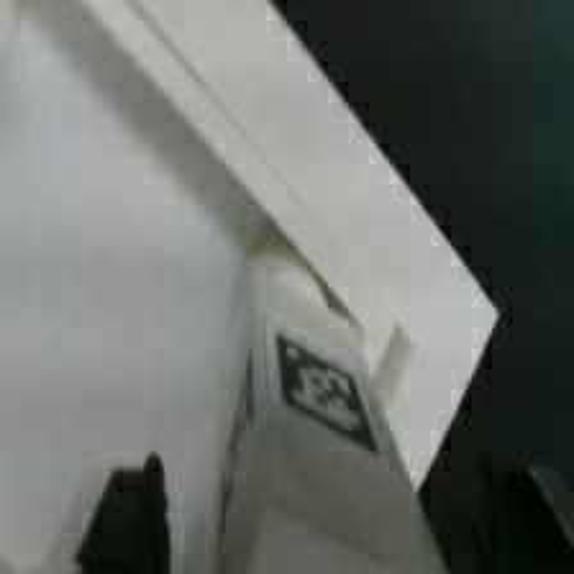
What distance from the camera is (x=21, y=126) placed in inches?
5.07

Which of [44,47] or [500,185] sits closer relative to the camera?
[44,47]

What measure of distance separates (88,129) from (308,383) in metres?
0.094

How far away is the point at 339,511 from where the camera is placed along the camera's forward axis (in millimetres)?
66

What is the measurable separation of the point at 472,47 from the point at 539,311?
0.065 m

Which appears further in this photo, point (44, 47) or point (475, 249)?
point (475, 249)

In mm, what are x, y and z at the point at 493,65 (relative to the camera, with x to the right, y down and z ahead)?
(70, -43, 142)

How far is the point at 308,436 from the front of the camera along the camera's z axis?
7.1cm

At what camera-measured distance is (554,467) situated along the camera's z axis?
0.562ft

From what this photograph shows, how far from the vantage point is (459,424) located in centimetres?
16.3

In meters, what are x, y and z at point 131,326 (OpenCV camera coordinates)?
(-0.056, 0.009, 0.142)

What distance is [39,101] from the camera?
0.421 feet

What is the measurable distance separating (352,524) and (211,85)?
73 mm

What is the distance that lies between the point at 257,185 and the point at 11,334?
0.094 m

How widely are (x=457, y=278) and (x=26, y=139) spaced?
137 mm

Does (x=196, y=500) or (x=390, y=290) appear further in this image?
(x=196, y=500)

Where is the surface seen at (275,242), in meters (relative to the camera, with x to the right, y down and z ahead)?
(-0.005, -0.008, 0.138)

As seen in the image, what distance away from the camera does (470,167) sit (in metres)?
0.147

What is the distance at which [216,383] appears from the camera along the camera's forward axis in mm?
149

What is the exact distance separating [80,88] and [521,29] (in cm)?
14.8

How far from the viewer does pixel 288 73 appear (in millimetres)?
109
